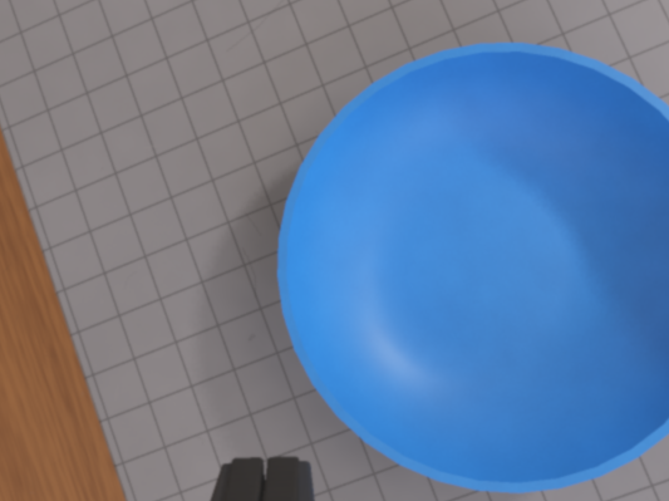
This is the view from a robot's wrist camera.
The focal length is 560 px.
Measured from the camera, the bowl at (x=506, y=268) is 201 millimeters away.
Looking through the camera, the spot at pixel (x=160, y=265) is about 216 millimeters away.
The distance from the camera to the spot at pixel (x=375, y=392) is 189 millimeters.
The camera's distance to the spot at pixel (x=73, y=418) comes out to 924 millimeters.
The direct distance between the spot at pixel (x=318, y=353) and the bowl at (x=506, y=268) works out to 75 millimeters.
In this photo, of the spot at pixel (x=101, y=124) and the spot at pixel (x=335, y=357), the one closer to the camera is the spot at pixel (x=335, y=357).
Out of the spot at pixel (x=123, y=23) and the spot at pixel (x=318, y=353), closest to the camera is the spot at pixel (x=318, y=353).
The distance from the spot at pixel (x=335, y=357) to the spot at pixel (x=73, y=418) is 893 millimeters.
